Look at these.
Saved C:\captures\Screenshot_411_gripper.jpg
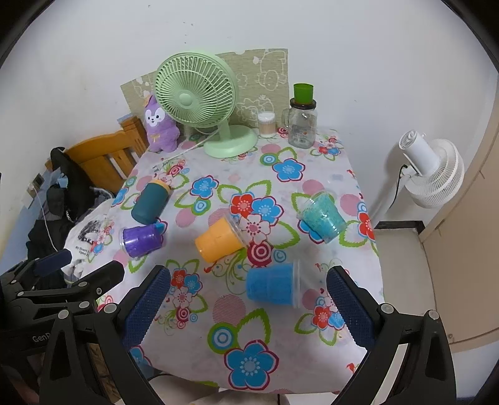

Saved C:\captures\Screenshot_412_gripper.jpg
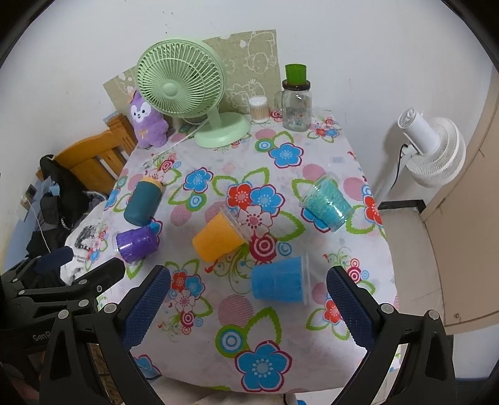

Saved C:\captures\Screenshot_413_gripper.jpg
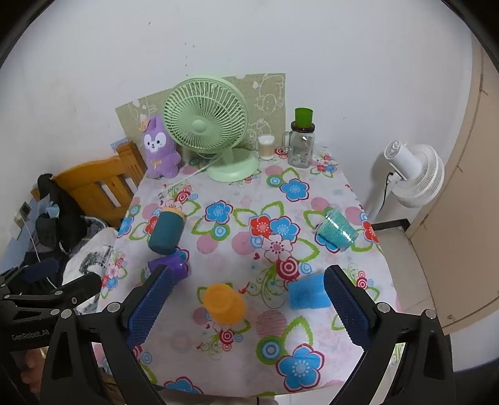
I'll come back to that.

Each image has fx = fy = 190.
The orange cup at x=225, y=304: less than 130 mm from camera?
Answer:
no
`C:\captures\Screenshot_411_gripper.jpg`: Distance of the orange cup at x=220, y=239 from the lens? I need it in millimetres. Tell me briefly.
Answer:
Depth: 324 mm.
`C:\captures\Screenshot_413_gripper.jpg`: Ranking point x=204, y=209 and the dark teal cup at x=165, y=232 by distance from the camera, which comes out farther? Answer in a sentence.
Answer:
Point x=204, y=209 sits farther back.
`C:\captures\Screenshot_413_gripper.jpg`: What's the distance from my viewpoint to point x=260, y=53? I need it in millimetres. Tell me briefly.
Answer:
Estimated at 431 mm.
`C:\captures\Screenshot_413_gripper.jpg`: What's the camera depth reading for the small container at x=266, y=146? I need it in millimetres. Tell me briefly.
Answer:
About 604 mm from the camera.
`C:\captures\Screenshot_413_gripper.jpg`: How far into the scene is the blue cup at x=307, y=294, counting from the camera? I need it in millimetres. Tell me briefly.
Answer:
290 mm.
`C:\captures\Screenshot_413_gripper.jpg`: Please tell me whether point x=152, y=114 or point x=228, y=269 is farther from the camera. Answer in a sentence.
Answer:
Point x=152, y=114, it's more distant.
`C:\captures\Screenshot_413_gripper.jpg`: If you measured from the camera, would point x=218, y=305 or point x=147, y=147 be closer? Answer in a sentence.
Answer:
I'd say point x=218, y=305.
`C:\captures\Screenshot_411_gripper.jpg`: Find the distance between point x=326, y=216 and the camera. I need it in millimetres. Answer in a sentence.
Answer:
It's roughly 319 mm from the lens.
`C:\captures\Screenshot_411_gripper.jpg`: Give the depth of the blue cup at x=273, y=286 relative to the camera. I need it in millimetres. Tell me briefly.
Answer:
About 259 mm from the camera.
